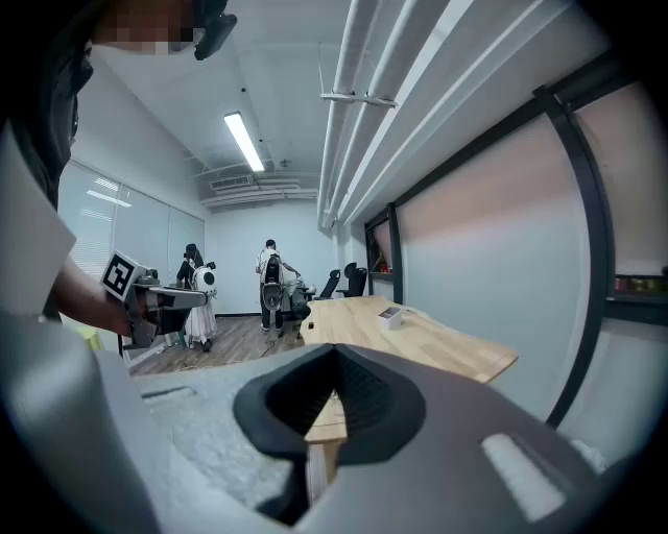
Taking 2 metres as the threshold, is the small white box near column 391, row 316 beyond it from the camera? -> No
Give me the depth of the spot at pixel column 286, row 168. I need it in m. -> 3.10
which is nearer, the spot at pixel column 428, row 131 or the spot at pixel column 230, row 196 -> spot at pixel column 428, row 131
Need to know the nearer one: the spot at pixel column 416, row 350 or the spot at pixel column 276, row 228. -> spot at pixel column 416, row 350
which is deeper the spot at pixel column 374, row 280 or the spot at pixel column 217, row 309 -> spot at pixel column 217, row 309
